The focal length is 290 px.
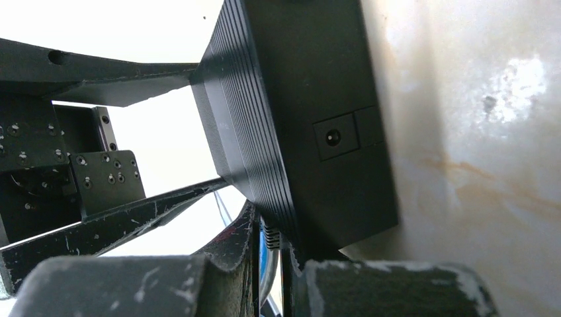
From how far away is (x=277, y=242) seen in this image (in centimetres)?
9.9

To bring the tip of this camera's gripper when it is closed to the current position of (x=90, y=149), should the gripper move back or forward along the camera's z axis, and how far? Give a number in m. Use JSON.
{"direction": "forward", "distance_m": 0.047}

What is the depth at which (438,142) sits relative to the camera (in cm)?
5.7

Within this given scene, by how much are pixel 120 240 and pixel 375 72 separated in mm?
148

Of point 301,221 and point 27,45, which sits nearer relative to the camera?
point 301,221

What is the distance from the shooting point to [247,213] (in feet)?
0.37

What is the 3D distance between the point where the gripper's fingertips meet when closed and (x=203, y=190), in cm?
4.9

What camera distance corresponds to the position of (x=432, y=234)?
0.221 ft

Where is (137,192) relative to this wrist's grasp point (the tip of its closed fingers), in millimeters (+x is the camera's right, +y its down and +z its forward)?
(-99, 3, 55)

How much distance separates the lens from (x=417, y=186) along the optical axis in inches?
2.63

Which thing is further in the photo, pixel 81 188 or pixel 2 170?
pixel 81 188

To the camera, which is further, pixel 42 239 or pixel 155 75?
pixel 155 75

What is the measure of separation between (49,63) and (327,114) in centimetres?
15.0

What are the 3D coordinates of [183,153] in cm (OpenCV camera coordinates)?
(-21.1, -1.5, 62.0)

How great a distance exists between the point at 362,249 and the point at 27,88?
6.80 inches

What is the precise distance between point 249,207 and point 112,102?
0.13 m

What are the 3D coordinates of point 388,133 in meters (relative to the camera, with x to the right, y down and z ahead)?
(0.027, -0.007, 0.070)

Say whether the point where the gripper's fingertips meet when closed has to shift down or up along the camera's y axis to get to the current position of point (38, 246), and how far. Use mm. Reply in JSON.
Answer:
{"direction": "down", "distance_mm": 18}

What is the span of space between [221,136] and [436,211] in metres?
0.11

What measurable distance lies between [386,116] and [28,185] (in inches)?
7.16

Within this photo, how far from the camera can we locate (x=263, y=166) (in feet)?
0.29

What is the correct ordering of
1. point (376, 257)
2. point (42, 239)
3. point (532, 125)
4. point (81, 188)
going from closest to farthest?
point (532, 125), point (376, 257), point (42, 239), point (81, 188)

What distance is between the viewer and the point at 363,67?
0.225 feet

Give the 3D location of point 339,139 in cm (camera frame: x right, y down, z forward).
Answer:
(1.5, -0.5, 7.2)

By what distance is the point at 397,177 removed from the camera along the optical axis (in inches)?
2.85

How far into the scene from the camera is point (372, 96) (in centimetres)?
7.0

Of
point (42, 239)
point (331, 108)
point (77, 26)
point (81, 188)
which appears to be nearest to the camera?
point (331, 108)
